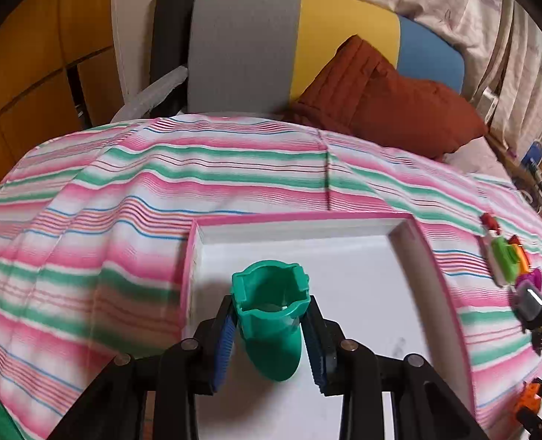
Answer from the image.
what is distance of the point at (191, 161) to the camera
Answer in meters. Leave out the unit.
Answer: 0.249
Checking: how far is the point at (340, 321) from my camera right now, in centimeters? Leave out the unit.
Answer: 14.3
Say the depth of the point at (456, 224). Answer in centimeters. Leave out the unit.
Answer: 22.9
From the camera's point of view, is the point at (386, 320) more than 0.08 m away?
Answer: Yes.
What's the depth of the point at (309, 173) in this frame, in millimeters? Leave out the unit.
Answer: 242
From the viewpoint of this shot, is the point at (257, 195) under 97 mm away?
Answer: No.
